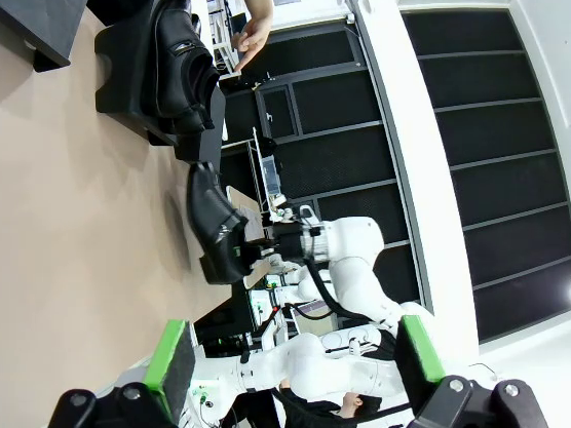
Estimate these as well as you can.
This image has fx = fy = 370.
Which is farther away in this picture, pixel (264, 74) or pixel (113, 371)?
Answer:
Pixel (264, 74)
Give me the range from the camera to pixel (493, 102). I need it in feet.
Answer:
About 15.3 ft
Does pixel (450, 25) or pixel (550, 393) sit farther from the camera?
Answer:
Pixel (450, 25)
Of pixel (340, 23) and pixel (569, 197), which has the smaller depth?
Answer:
Pixel (569, 197)
So how far is pixel (569, 197) from pixel (550, 393)? I need it in feet.
Answer:
About 9.8 ft
Estimate the real-world distance between pixel (113, 371) and pixel (493, 102). I need it in feet.
Answer:
About 18.5 ft
Let me check the distance from pixel (340, 23) to pixel (264, 74). I need it in feet.
Answer:
About 4.9 ft
